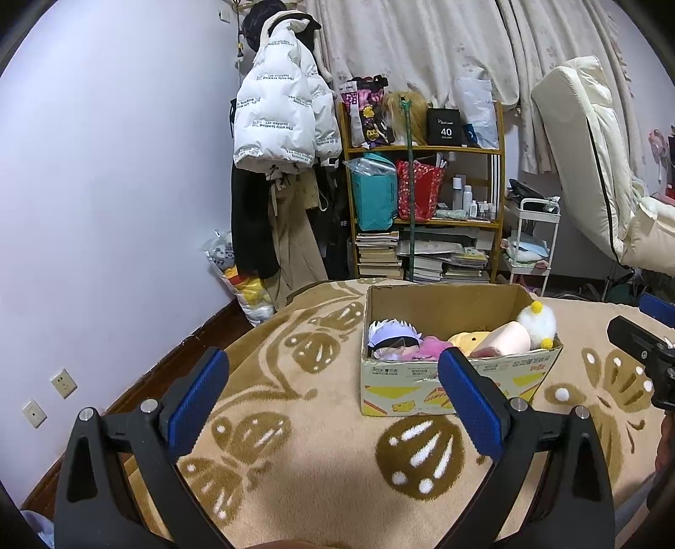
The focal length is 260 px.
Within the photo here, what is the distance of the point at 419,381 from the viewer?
0.244 meters

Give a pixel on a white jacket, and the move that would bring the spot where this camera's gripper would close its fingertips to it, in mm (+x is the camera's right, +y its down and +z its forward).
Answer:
(279, 97), offset (-181, -622, 569)

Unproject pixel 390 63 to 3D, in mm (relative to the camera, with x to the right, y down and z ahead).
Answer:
(273, -1037, 933)

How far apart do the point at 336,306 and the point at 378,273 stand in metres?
0.701

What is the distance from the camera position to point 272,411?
1.067ft

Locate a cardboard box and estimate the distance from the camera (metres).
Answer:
(410, 384), 0.248 metres

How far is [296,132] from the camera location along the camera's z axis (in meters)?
0.749

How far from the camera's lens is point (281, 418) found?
0.312 metres

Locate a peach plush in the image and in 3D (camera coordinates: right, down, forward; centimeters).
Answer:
(508, 338), at (19.7, 7.0, 23.9)

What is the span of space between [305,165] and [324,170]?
404mm

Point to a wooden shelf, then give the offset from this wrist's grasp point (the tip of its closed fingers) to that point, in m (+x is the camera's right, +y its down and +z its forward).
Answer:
(450, 223), offset (0.504, -0.262, 0.903)

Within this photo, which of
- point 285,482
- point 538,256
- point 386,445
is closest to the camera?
point 285,482

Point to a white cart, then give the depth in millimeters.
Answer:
(532,241), 909 millimeters

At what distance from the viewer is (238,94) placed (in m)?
0.695

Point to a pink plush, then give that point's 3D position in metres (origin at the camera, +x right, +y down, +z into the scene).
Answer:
(430, 346), at (0.125, 0.091, 0.313)

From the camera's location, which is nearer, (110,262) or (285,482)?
(285,482)

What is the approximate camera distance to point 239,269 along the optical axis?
1.072 m

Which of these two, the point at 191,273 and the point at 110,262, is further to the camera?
the point at 191,273

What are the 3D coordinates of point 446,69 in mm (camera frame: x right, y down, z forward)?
(519, -950, 827)

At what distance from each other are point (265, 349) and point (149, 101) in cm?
106.5

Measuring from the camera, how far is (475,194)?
3.731 feet

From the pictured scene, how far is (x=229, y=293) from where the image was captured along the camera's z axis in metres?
1.281

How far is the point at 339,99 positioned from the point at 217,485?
126.6cm
